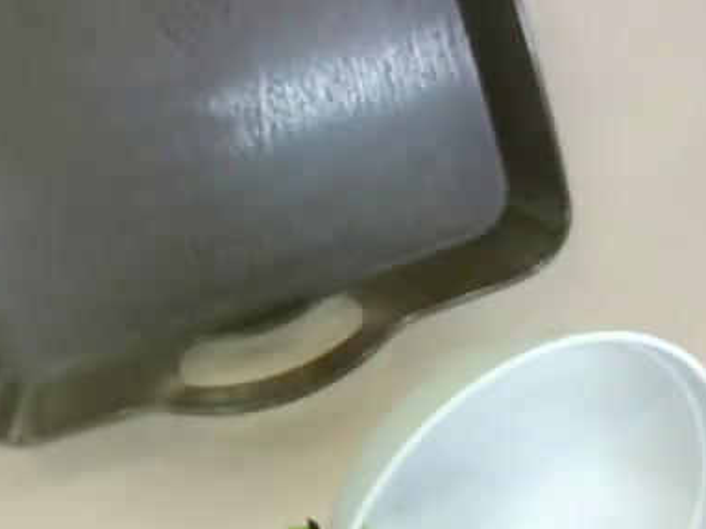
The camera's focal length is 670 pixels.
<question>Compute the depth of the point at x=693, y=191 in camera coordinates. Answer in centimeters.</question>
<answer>Its depth is about 36 cm.</answer>
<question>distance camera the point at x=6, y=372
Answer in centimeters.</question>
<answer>Depth: 27 cm.</answer>
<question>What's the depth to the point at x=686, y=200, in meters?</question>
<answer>It's roughly 0.36 m from the lens.</answer>
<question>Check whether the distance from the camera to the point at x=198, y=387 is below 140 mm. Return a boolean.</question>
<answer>False</answer>
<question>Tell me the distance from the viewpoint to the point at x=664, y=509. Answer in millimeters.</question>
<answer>It's 153 mm away.</answer>
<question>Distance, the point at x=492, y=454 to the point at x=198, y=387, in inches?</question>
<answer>Approximately 6 in.</answer>
